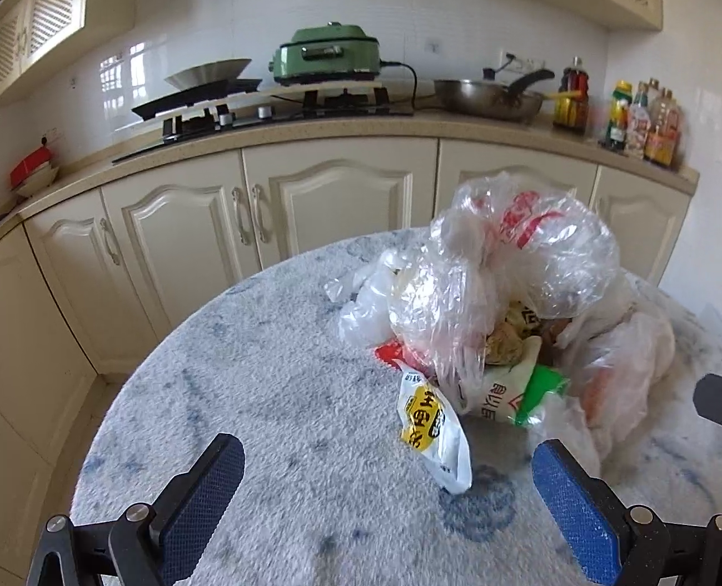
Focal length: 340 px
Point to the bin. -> bin not visible
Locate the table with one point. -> x=252, y=375
